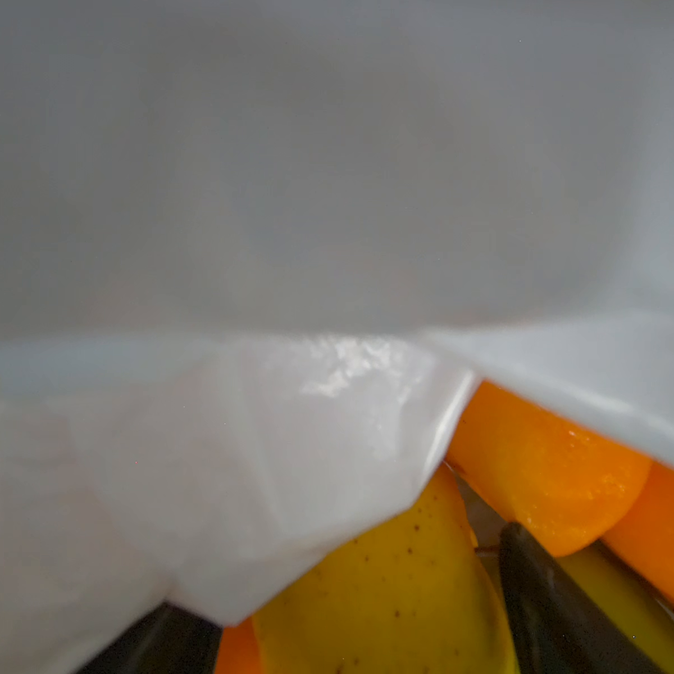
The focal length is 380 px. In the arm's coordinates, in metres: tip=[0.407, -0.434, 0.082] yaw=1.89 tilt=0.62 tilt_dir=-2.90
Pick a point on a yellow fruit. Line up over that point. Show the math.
Yellow fruit: pixel (398, 611)
Where the gripper would land: (365, 548)
Error right in the image ~ 0.006 m
Error up in the image ~ -0.005 m
Image right, in the arm's axes = (cos(yaw), sin(yaw)) = (cos(1.89), sin(1.89)) = (-0.314, 0.949)
Image up, in the arm's axes = (-sin(yaw), cos(yaw)) = (-0.949, -0.314)
Move = error right * image right + error up * image up = 0.006 * (-0.314, 0.949) + (-0.005) * (-0.949, -0.314) = (0.003, 0.007) m
New position = tip + move = (0.407, -0.434) + (0.003, 0.007) = (0.410, -0.427) m
Length of the move = sqrt(0.003**2 + 0.007**2) = 0.008 m
Already lined up (within 0.02 m)? 0.008 < 0.02, so yes
